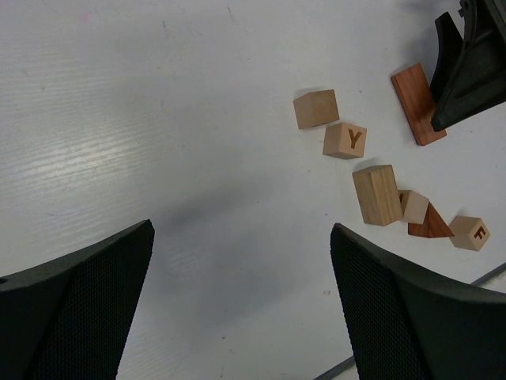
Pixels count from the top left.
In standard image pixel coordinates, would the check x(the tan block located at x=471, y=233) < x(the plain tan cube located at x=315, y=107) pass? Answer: No.
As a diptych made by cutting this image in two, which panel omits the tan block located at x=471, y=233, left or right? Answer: Left.
